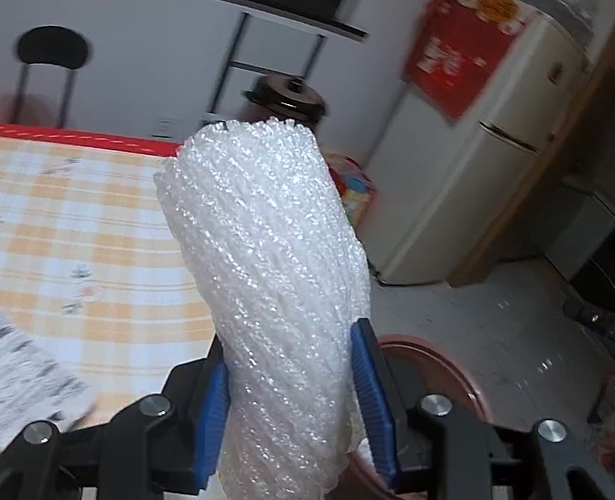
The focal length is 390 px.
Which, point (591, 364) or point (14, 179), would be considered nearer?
point (14, 179)

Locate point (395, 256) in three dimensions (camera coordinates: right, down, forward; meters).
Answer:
(0.389, 0.028, 1.710)

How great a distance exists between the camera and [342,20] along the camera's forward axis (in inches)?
57.75

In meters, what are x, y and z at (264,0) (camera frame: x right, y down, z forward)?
(-0.154, -0.918, 1.237)

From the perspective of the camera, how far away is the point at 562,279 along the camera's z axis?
2736 millimetres

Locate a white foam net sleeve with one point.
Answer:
[271,286]

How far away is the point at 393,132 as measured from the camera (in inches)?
67.44

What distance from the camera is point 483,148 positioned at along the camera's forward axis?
1353mm

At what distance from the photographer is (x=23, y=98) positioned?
3.478ft

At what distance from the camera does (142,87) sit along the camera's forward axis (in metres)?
1.289

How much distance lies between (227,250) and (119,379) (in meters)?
0.281

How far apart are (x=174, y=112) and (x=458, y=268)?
5.164ft

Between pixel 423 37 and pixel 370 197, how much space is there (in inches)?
30.85

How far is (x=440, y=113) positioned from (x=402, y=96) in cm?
41.4

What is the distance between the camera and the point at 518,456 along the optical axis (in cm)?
6.4

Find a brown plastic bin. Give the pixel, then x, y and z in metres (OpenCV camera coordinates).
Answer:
(447,375), at (0.214, 0.192, 0.555)

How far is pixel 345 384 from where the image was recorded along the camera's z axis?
11.1 centimetres

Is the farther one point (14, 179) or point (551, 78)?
point (551, 78)
